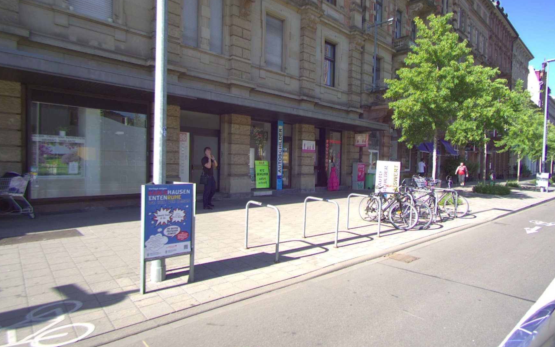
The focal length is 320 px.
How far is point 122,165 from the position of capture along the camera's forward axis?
926 centimetres

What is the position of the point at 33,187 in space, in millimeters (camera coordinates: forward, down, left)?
(7829, 342, 6057)

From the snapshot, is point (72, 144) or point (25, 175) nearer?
point (25, 175)

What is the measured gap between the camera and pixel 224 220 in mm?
7907

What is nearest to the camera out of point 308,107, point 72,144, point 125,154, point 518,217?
point 72,144

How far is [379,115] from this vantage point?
18162mm

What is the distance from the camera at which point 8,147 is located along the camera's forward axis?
24.5ft

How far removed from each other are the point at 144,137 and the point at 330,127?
9.84m

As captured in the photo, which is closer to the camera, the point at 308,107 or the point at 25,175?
the point at 25,175

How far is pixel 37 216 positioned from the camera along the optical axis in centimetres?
736

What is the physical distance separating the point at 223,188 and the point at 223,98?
3713 millimetres

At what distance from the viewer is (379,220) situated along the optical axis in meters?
8.83

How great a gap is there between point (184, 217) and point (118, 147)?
2.98 m

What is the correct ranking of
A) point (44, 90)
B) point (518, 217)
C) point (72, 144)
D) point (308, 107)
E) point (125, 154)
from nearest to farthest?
point (44, 90)
point (72, 144)
point (125, 154)
point (518, 217)
point (308, 107)

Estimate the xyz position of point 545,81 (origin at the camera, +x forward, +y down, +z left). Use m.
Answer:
(60.58, -16.61, -50.11)

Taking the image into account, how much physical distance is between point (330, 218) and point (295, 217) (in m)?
0.95

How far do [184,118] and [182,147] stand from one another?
98cm

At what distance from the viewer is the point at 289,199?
39.0 ft

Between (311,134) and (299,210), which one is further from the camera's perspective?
(311,134)

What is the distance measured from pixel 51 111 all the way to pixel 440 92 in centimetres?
1623

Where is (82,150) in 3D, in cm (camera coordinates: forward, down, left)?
(883, -61, 544)

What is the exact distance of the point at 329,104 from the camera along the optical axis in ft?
52.7

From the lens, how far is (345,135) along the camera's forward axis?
1753cm
